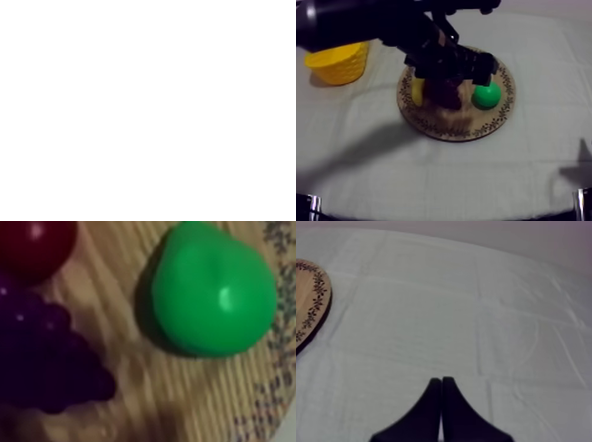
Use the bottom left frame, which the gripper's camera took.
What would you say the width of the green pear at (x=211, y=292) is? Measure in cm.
Approximately 7.0 centimetres.
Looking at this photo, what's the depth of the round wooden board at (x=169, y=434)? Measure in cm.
Approximately 29.2 centimetres.
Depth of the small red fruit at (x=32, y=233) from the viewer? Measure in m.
Approximately 0.227 metres.
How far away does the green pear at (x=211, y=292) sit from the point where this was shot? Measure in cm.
Approximately 24.1 centimetres.
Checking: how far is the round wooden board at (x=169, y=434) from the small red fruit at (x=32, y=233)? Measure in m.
Approximately 0.144 metres.
